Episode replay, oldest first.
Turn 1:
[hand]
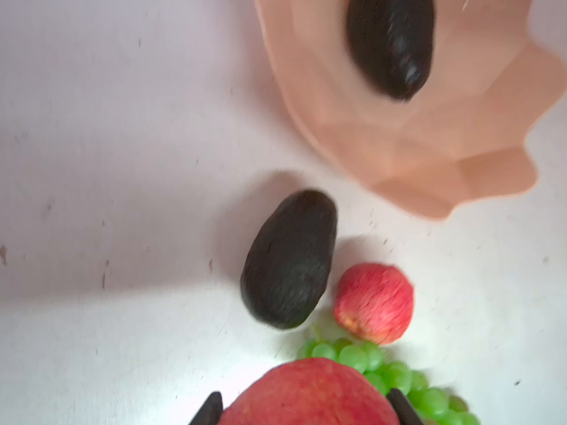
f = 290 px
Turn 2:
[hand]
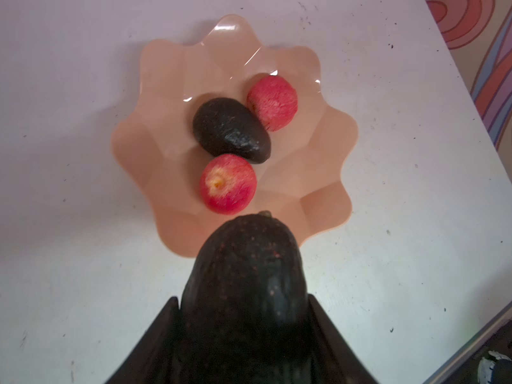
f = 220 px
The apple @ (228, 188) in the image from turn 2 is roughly 55 millimetres across.
